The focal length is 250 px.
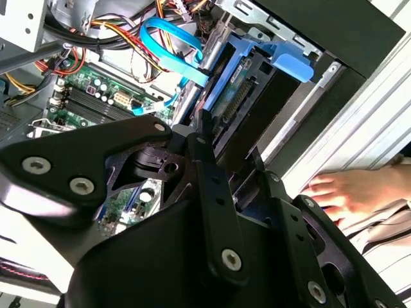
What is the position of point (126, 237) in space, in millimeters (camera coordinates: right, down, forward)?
(-20, 22, 65)

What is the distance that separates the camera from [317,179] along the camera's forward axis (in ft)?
1.423

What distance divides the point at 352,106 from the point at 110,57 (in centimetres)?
35.3

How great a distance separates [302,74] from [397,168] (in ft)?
1.433

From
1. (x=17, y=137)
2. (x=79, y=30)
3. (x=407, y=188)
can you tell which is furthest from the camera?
(x=407, y=188)

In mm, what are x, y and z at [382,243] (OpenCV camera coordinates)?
(400, 205, 566)

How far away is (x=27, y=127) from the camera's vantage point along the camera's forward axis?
13.11 inches

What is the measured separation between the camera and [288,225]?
0.089 m

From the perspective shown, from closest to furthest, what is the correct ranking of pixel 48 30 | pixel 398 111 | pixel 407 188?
1. pixel 48 30
2. pixel 398 111
3. pixel 407 188

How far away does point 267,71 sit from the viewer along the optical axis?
117 mm

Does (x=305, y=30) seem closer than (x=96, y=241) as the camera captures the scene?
No

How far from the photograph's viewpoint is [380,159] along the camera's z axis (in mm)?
430

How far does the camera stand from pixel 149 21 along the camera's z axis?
0.615 ft

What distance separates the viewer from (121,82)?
33.8cm

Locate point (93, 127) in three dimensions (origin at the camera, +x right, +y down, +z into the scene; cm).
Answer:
(-3.9, -0.9, 9.0)

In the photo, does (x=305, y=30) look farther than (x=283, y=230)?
Yes

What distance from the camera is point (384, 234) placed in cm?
57.3

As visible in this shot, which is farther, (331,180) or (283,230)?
(331,180)

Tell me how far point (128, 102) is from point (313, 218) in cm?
29.2

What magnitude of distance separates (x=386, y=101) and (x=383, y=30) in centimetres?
26.0

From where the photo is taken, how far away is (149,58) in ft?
0.861

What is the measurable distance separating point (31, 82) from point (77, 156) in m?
0.342

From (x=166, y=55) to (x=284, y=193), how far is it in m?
0.116
